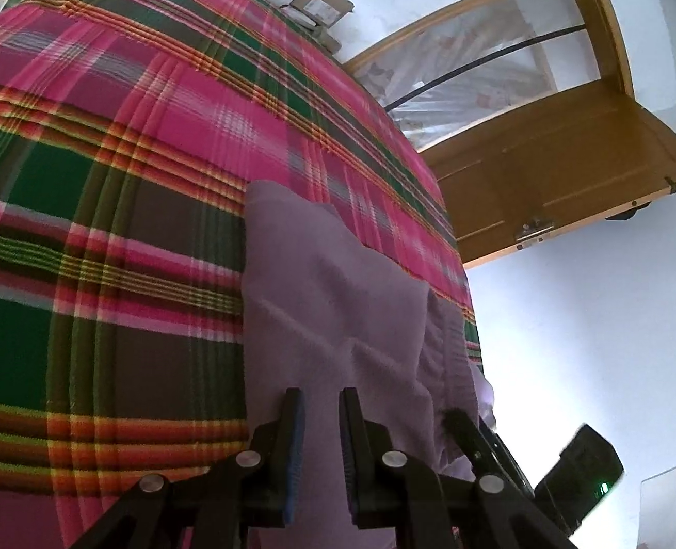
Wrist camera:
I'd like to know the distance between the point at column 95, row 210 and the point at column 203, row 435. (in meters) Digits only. 0.112
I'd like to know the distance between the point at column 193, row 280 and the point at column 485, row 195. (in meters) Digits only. 1.512
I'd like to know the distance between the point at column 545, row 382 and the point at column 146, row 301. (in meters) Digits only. 1.475
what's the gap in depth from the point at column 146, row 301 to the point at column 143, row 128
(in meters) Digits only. 0.025
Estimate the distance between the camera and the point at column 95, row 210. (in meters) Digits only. 0.110
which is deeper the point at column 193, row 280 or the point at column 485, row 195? point at column 485, row 195
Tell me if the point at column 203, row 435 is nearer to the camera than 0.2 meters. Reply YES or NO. YES
